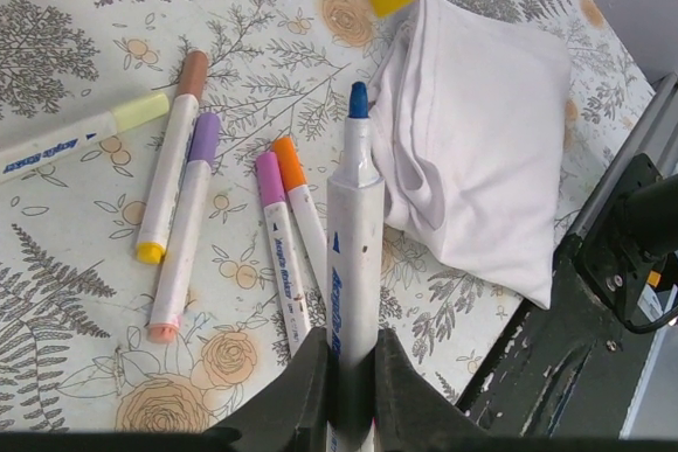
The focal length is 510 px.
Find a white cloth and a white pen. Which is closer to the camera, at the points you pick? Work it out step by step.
White cloth: at (470, 81), depth ≈ 35.9 cm
White pen: at (357, 181), depth ≈ 10.3 cm
Compare the depths: 10.3 < 35.9
Closer: white pen
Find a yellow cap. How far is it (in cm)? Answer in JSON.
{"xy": [150, 251], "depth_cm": 22.9}
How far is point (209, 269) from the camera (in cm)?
25.1
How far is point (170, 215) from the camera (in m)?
0.240
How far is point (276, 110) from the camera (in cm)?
30.0
